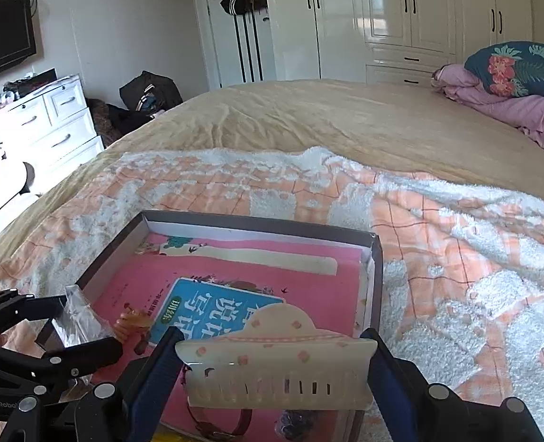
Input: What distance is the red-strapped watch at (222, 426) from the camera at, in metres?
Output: 0.164 metres.
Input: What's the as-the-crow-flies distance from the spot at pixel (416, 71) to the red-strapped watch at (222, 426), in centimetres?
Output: 265.0 centimetres.
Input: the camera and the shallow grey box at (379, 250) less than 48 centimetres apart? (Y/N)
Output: Y.
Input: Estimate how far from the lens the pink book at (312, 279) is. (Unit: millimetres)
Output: 292 millimetres.
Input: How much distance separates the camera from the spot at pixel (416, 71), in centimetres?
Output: 201.3 centimetres.
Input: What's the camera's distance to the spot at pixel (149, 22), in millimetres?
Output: 2037 millimetres.
